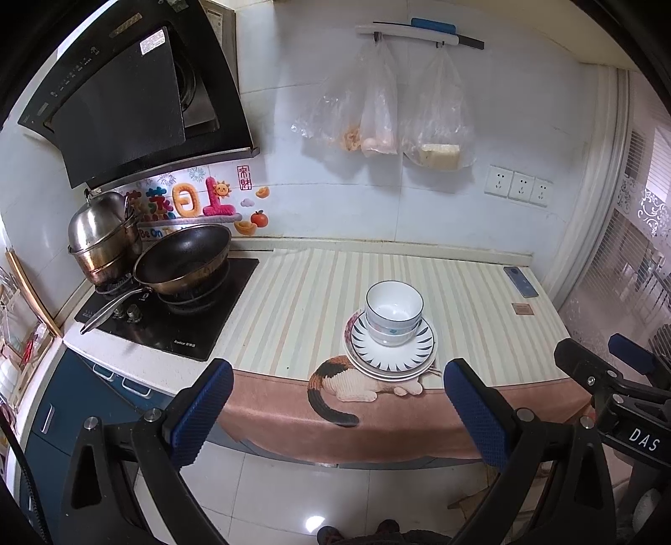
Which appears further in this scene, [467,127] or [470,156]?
[470,156]

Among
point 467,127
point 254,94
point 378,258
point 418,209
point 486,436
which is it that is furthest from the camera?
point 378,258

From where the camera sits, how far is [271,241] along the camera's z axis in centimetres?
84.9

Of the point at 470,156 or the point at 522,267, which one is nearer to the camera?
the point at 470,156

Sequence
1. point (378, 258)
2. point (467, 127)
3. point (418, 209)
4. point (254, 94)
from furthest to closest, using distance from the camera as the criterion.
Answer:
point (378, 258)
point (418, 209)
point (254, 94)
point (467, 127)

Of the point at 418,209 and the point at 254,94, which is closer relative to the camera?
the point at 254,94

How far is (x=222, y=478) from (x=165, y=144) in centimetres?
130.5

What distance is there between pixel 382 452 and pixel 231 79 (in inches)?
34.82

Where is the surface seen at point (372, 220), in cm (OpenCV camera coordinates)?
(11.0, -19.6, 77.7)

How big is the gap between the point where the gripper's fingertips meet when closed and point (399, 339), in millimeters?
387

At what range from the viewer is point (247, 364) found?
1.713 ft

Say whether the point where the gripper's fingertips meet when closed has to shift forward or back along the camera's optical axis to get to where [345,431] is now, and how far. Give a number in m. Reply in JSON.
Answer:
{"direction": "forward", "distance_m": 0.294}

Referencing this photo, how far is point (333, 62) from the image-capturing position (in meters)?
0.468

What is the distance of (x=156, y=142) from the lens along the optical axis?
0.427 m

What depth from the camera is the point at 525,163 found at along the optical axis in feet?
1.839

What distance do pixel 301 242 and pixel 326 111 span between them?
0.439 metres

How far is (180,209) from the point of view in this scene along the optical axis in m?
0.799

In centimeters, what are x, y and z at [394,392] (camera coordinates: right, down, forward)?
(11.3, 21.5, 47.3)

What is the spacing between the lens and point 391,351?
0.521 m

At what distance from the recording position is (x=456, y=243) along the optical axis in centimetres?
79.0

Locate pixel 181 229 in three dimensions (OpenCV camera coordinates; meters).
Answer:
(-0.507, -0.176, 0.716)

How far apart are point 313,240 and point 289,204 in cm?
14.2

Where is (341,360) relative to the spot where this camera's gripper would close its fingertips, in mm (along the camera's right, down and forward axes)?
(10, 129, 402)

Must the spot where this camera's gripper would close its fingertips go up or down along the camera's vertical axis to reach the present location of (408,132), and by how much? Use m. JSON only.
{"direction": "up", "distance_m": 0.411}

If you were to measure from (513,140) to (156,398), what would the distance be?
4.004 feet

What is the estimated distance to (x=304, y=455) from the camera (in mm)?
519

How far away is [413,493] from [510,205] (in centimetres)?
120.9
